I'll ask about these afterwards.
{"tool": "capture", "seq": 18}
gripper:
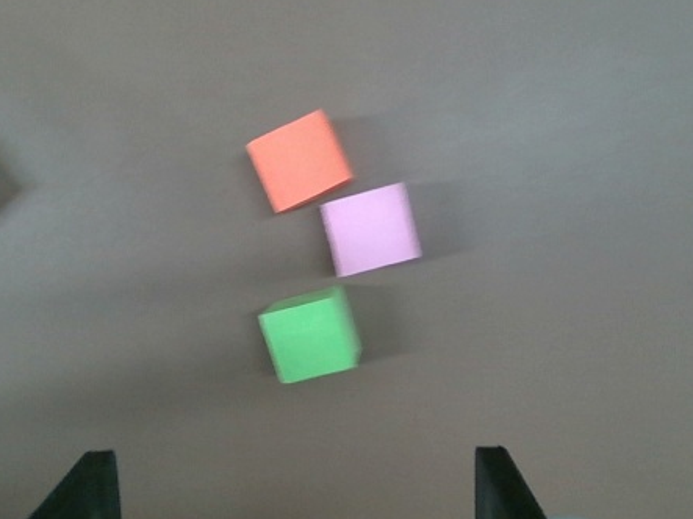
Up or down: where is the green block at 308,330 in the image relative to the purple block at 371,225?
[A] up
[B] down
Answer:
[B] down
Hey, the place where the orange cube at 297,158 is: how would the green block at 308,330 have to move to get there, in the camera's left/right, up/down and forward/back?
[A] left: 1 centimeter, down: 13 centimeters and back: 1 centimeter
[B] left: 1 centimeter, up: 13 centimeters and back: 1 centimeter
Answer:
[B] left: 1 centimeter, up: 13 centimeters and back: 1 centimeter
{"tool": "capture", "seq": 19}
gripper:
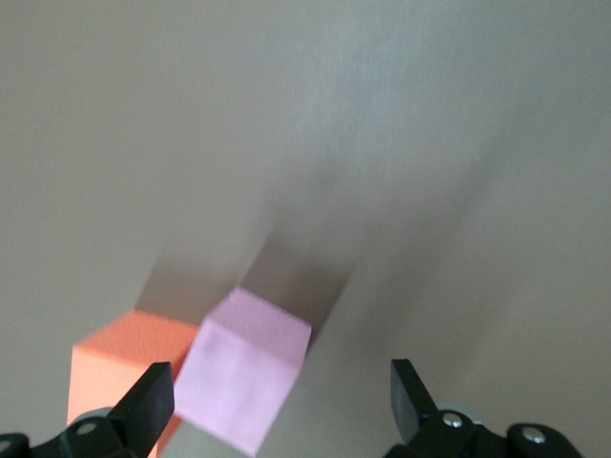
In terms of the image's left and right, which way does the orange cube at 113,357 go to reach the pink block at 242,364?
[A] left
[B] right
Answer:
[B] right
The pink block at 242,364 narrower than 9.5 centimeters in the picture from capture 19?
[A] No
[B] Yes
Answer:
[B] Yes
